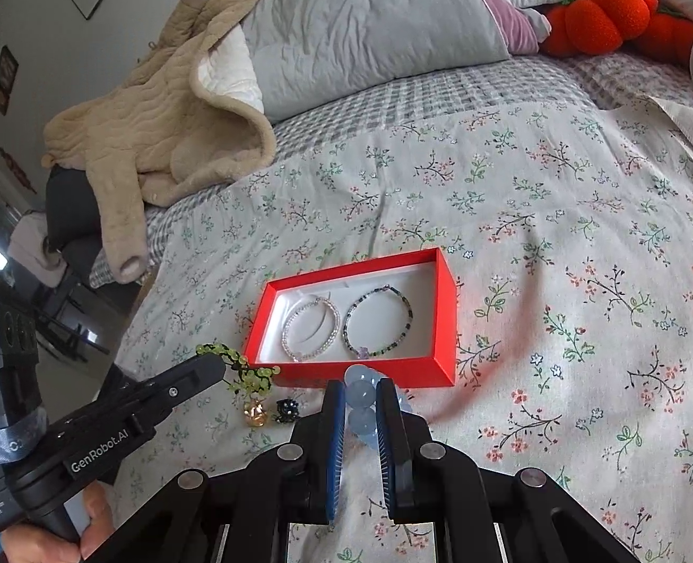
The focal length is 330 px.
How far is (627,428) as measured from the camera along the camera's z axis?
141mm

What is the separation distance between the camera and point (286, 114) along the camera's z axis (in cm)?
73.1

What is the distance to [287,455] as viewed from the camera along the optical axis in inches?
2.84

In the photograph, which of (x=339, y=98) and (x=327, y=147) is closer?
(x=327, y=147)

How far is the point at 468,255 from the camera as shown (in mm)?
291

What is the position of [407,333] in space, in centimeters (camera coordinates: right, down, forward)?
(4.5, 3.8, 23.4)

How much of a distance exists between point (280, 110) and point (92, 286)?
1050mm

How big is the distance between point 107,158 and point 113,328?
179.9 centimetres

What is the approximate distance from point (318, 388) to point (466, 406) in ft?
0.453

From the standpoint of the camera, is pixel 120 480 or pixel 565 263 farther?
pixel 120 480

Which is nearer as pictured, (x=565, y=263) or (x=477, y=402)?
(x=477, y=402)

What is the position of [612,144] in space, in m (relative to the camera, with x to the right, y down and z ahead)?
(0.324, -0.179, 0.279)

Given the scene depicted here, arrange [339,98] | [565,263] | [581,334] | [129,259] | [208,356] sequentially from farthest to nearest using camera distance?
[129,259], [339,98], [565,263], [581,334], [208,356]

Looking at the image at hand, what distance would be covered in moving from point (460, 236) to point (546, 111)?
0.243m

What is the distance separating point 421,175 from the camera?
1.340 ft

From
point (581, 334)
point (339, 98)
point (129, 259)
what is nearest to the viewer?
point (581, 334)

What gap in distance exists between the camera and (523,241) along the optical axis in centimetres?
27.2

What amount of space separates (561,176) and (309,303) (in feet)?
1.045

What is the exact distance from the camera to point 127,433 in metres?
0.105

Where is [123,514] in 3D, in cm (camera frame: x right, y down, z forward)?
(-30.8, 30.3, 27.7)

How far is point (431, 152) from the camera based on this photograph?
0.402 metres

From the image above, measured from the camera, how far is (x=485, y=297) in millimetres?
261

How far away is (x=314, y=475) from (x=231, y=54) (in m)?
0.900
